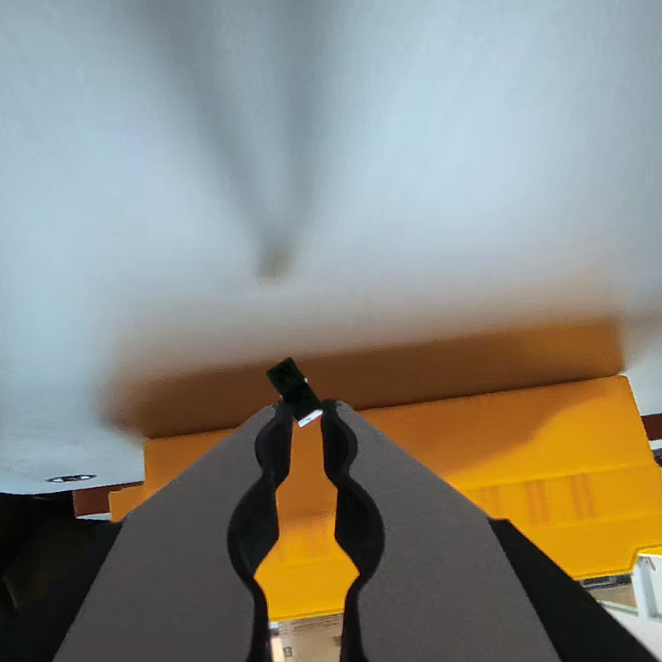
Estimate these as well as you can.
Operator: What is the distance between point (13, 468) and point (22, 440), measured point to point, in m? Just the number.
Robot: 0.093
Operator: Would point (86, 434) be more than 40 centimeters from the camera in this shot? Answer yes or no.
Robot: No
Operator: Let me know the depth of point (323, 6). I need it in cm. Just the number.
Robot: 7.7
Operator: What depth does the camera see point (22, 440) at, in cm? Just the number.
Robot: 26.5
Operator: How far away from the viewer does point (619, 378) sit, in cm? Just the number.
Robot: 32.2
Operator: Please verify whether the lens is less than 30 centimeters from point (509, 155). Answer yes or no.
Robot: Yes
